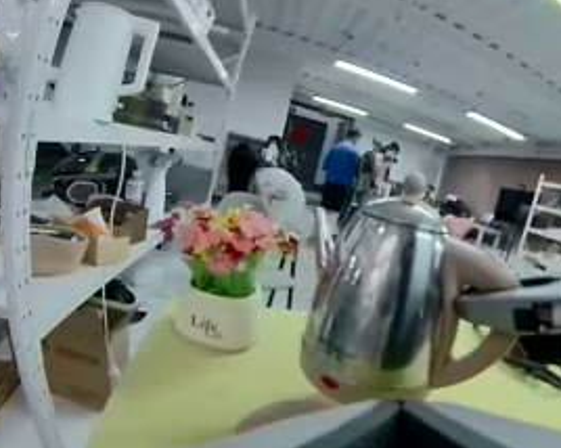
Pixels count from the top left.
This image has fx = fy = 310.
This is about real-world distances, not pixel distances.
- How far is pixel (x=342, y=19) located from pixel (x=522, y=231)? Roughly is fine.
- Somewhere around 14 ft.
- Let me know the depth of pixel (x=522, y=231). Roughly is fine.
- About 13 ft from the camera.
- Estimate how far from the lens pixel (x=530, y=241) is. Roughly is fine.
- That's 13 ft.
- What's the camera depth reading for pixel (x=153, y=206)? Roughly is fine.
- The depth is 5 ft.
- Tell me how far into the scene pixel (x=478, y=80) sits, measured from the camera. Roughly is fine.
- It's 12 ft away.
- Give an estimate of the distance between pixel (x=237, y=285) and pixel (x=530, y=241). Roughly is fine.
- Around 18 ft, point to point.
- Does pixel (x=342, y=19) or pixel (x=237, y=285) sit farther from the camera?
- Pixel (x=342, y=19), it's more distant.
